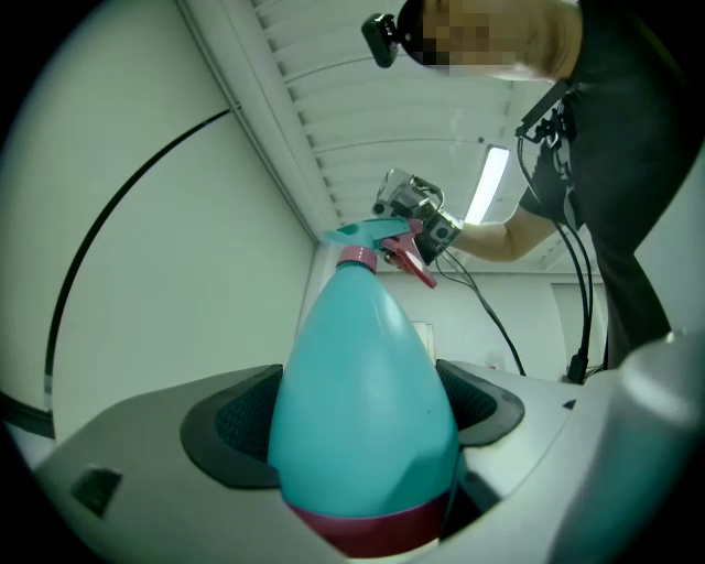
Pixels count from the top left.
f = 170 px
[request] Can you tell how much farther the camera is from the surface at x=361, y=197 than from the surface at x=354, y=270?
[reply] 6.0 ft
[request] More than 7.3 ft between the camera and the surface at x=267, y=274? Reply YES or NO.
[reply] NO
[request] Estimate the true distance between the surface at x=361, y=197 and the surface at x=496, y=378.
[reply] 7.1 ft
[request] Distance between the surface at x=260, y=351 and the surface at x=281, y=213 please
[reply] 4.4 ft
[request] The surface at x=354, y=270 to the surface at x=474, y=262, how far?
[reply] 10.0 ft
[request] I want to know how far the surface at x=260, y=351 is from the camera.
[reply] 4.1 ft
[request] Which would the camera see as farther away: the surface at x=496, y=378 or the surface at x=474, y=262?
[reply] The surface at x=474, y=262
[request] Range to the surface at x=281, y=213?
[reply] 5.0 ft
